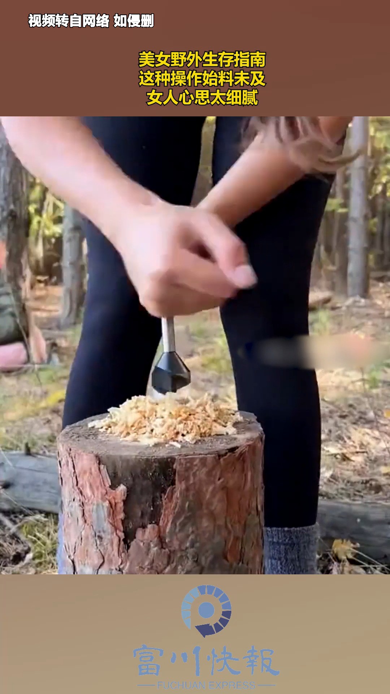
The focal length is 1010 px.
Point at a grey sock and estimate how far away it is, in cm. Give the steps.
Pixel: (291, 549)
Endpoints: (264, 555), (317, 545)
Span in the image = sqrt((317 - 264)^2 + (555 - 545)^2) = 54 px
True span ≈ 5.9 cm
Distance = focal length * true span / span in the image = 1010 * 5.9 / 54 = 110.4 cm
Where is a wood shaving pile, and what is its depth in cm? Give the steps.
Pixel: (168, 420)
Endpoints: (89, 423), (241, 417)
Span in the image = sqrt((241 - 89)^2 + (423 - 417)^2) = 152 px
True span ≈ 14.8 cm
Distance = focal length * true span / span in the image = 1010 * 14.8 / 152 = 98.3 cm
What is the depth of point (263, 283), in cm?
105.4
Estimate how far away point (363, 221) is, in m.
1.06
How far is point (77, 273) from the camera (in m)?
1.07
